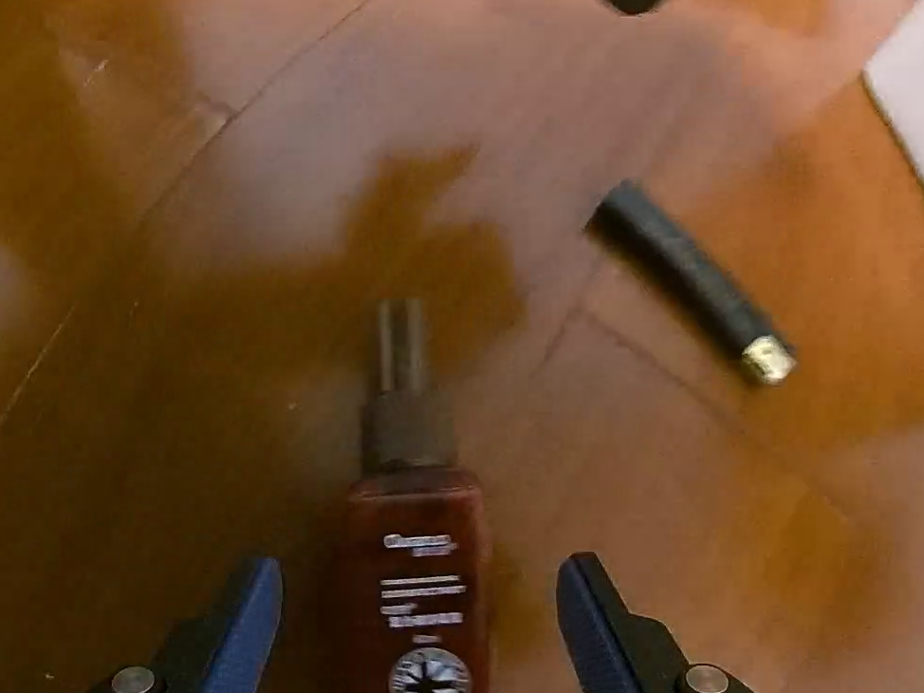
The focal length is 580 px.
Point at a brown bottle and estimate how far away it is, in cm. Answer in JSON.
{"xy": [415, 661], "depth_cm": 10.3}
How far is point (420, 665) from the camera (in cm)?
10.3
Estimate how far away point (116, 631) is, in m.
0.14
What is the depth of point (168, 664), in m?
0.08
